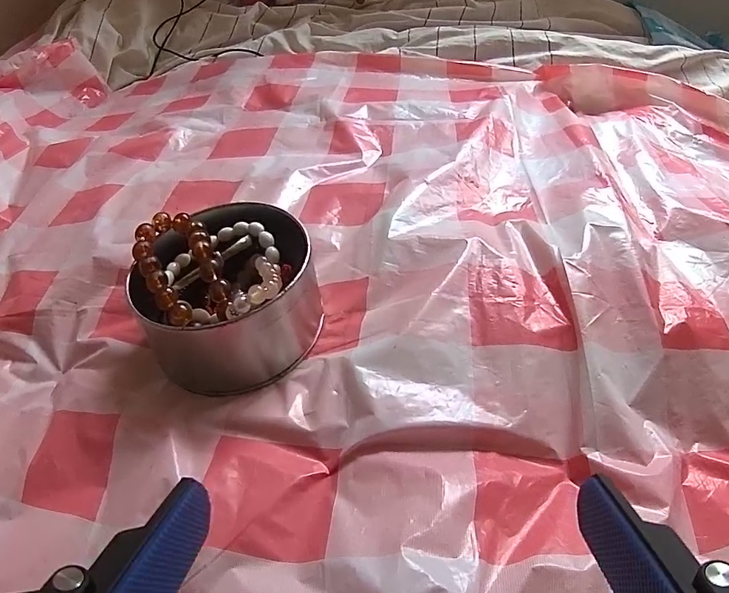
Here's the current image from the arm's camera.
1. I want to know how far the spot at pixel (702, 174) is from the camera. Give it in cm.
I'd estimate 35.0 centimeters.
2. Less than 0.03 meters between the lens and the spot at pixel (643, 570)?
No.
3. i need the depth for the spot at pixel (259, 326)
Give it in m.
Estimated at 0.195 meters.
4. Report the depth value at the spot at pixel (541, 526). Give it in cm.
The depth is 14.9 centimeters.
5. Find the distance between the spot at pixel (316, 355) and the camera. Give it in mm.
Maybe 218 millimeters.
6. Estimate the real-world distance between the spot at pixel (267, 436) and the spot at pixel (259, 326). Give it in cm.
Around 4.8 centimeters, point to point.
